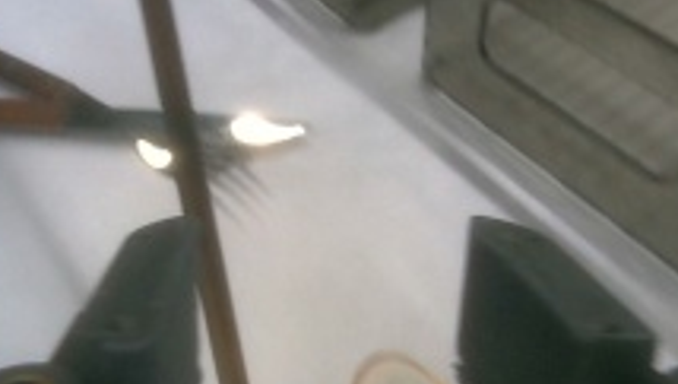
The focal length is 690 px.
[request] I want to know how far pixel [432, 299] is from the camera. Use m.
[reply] That's 0.237 m.
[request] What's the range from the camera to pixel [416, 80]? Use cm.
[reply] 30.5 cm or so.
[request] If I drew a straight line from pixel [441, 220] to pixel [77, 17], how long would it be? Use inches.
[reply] 8.5 in
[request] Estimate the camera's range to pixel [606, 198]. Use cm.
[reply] Pixel [606, 198] sits about 24.9 cm away.
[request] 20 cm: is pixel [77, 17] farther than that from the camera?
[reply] yes
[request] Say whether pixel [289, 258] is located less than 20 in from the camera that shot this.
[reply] yes
